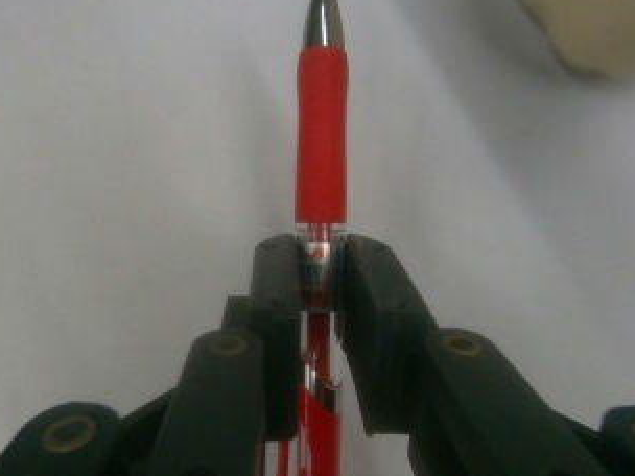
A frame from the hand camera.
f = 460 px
**Question:** How far is the spot at pixel (97, 132) from where the picture was taken? Tell me briefly.
**Answer:** About 5.8 inches from the camera.

**Question:** How far is the red pen at (320, 147) from where the picture was taken? Tell me briefly.
**Answer:** About 3.4 inches from the camera.

**Question:** How far is the spot at pixel (34, 19) from where the picture was taken? Tell me briefly.
**Answer:** About 5.9 inches from the camera.

